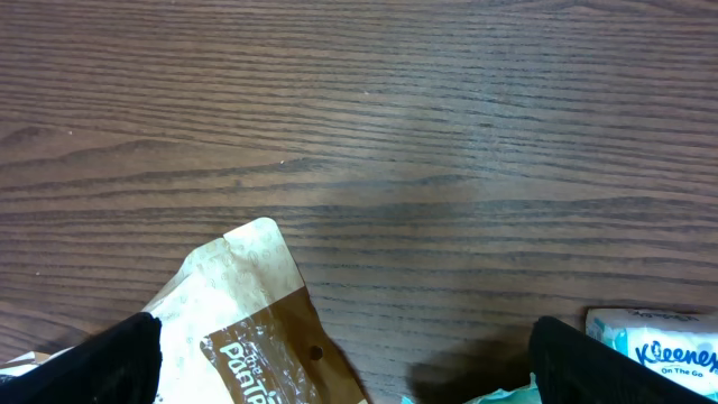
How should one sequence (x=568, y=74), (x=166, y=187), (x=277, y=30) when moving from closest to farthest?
(x=568, y=74), (x=277, y=30), (x=166, y=187)

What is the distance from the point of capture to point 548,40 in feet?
0.541

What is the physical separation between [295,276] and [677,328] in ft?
0.558

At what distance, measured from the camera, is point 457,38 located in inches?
6.79

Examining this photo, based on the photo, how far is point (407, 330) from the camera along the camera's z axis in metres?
0.189

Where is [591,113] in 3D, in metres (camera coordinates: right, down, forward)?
(0.107, -0.039, 0.164)

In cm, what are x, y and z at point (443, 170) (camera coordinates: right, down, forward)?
(4.3, -1.5, 17.9)

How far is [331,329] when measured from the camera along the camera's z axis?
19.7cm

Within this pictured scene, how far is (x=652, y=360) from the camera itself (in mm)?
144

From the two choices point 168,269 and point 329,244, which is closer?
point 329,244

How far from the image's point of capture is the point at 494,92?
0.171 metres

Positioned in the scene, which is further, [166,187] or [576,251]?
[166,187]

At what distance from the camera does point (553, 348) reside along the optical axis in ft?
0.274

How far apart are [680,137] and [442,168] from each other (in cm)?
10.2

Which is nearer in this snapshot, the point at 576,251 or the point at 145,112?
the point at 576,251

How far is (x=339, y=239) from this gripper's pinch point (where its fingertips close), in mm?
98

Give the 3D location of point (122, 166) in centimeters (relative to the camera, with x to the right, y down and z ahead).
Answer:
(-13.9, -2.0, 21.5)

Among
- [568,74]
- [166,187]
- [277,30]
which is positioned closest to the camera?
[568,74]

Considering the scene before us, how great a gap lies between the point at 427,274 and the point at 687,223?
116 millimetres

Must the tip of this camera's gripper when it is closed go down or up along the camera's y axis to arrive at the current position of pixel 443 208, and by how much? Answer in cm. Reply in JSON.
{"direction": "up", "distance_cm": 3.1}

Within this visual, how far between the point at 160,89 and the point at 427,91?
0.149m

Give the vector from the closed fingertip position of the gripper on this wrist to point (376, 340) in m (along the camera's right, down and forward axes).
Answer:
(0.011, 0.039, 0.098)

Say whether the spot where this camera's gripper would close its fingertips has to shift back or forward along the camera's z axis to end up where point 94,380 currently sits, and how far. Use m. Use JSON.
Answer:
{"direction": "back", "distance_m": 0.024}

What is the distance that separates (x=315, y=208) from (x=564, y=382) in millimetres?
136

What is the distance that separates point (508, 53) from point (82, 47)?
0.239m

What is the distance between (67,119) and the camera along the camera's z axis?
0.722 feet

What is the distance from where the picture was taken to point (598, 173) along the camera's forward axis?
0.165 metres
